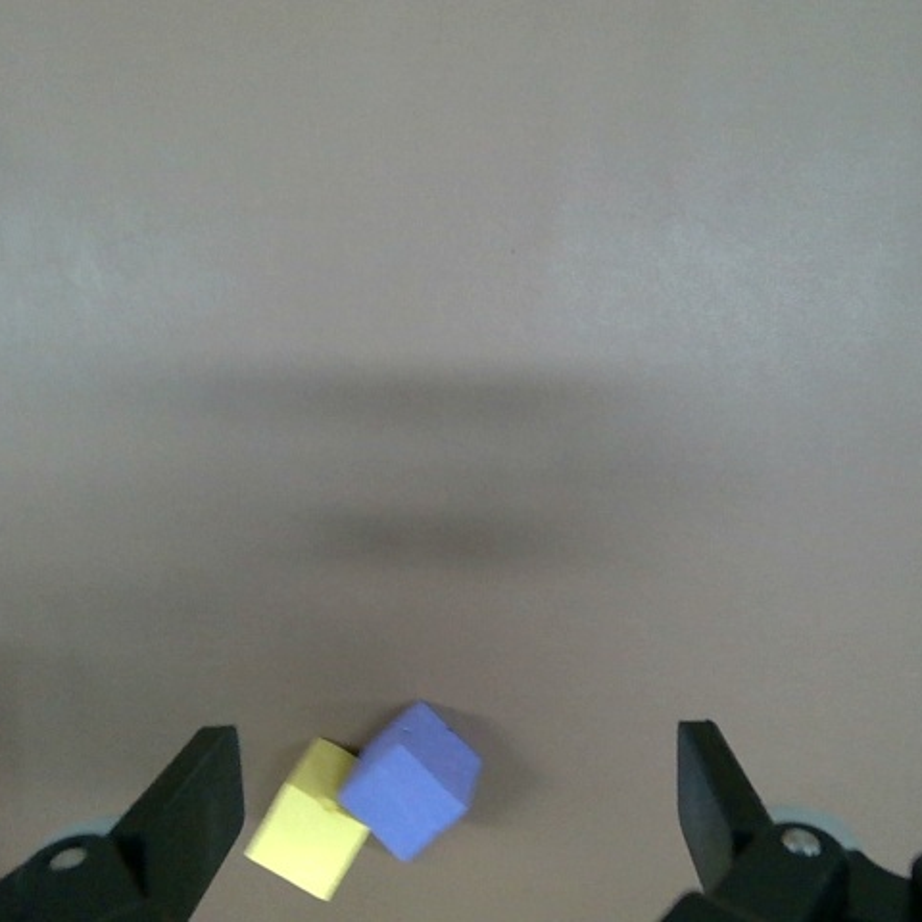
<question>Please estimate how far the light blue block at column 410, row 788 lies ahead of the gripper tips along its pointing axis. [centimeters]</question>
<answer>I'd say 27.5 centimeters.</answer>
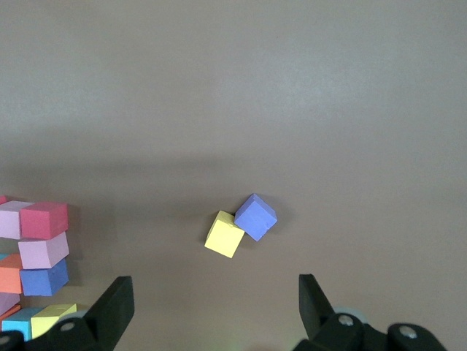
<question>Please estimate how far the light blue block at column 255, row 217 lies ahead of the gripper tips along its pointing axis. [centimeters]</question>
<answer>I'd say 36.7 centimeters.</answer>
